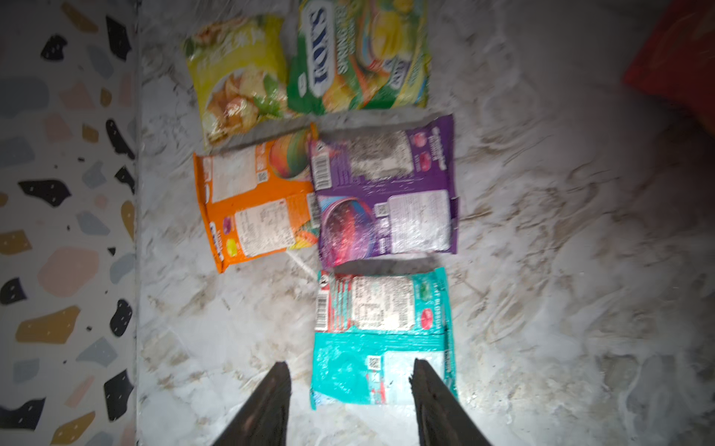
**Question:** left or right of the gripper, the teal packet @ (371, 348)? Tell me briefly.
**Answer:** It's right for the teal packet @ (371, 348).

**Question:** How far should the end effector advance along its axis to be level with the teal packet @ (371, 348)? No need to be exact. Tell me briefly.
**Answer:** The teal packet @ (371, 348): 0.10 metres.

